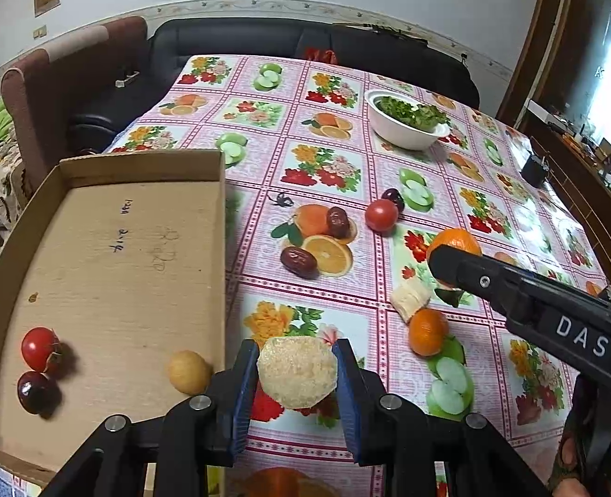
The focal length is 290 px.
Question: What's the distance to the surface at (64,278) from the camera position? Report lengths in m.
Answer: The depth is 0.181 meters.

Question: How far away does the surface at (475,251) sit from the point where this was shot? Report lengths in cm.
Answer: Looks like 14.4 centimeters.

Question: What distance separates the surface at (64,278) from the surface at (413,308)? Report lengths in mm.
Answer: Roughly 290 millimeters in a straight line.

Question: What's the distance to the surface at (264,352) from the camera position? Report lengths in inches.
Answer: Somewhere near 4.0 inches.

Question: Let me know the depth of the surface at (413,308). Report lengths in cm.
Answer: Around 20.7 centimeters.

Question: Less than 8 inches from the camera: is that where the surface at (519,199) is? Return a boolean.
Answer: False

